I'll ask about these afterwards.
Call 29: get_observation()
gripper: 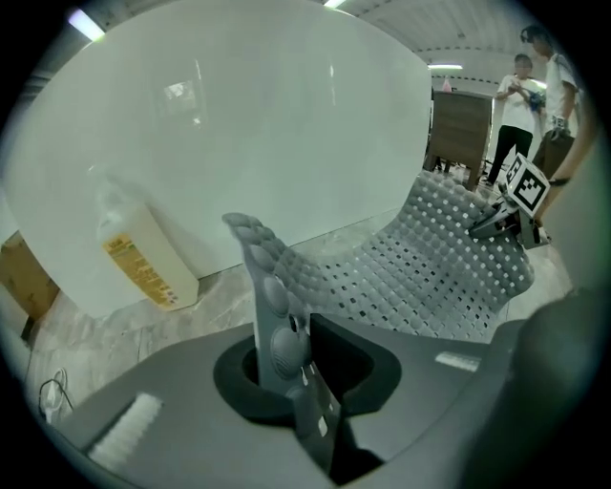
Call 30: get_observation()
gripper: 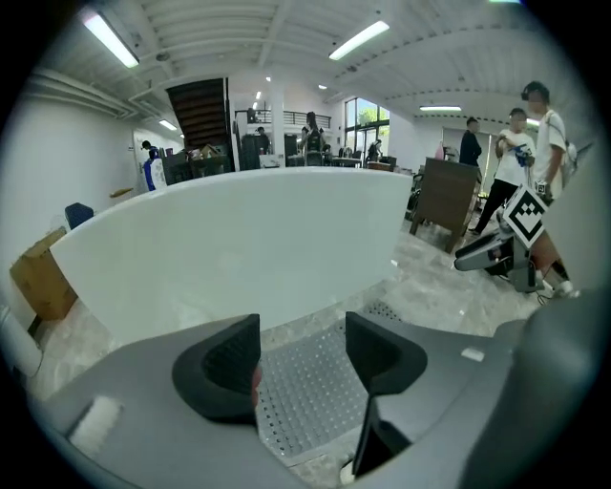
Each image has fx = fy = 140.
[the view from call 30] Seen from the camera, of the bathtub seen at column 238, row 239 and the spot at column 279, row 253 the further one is the spot at column 279, row 253.
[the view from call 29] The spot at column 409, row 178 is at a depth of 435 millimeters.
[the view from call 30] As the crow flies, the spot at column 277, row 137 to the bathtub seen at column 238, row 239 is 3167 millimeters.
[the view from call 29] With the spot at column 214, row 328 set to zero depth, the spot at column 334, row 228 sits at 194 millimeters.
